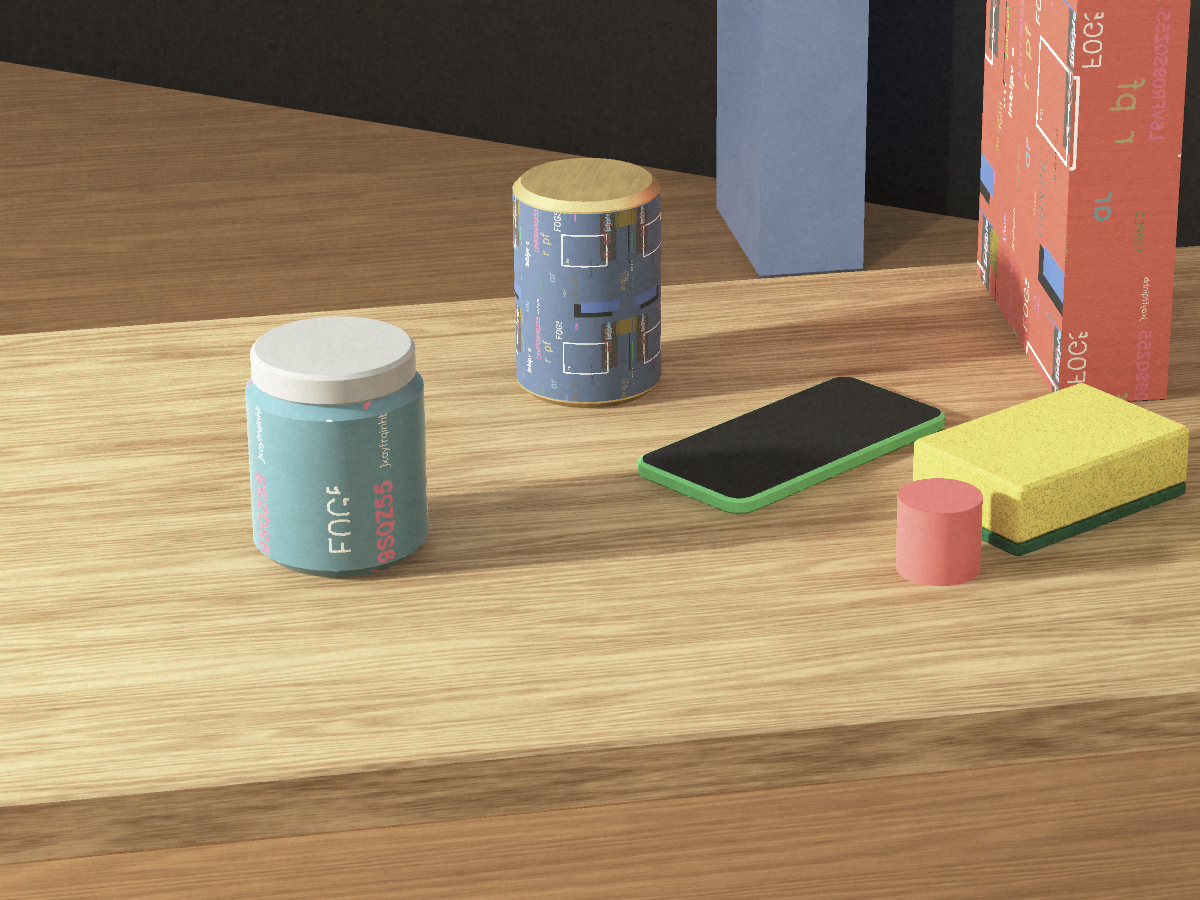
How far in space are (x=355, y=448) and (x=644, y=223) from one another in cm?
24.6

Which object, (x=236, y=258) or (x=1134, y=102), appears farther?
(x=236, y=258)

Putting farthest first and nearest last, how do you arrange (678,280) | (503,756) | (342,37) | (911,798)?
1. (342,37)
2. (678,280)
3. (911,798)
4. (503,756)

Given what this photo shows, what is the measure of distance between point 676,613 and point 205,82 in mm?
3270

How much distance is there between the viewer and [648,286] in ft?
5.671

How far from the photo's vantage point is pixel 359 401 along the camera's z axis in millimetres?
1532

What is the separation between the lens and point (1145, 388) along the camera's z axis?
1740mm

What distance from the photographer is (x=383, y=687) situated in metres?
1.468

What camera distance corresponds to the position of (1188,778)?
2.951m

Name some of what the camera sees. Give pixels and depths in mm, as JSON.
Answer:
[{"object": "cylinder", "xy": [939, 531], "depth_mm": 1541}, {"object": "jar", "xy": [337, 446], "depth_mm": 1534}]

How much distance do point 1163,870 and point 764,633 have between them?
1.383 meters

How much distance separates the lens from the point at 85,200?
432.0cm

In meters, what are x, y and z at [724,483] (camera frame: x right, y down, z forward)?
(0.059, 0.016, 1.636)

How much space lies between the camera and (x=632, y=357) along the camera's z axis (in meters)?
1.735

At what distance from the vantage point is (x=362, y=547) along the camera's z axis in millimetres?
1557

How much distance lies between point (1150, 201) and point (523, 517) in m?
0.351

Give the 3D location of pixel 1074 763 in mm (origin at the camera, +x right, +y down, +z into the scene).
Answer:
(408, 270, 2977)

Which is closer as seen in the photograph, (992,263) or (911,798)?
(992,263)
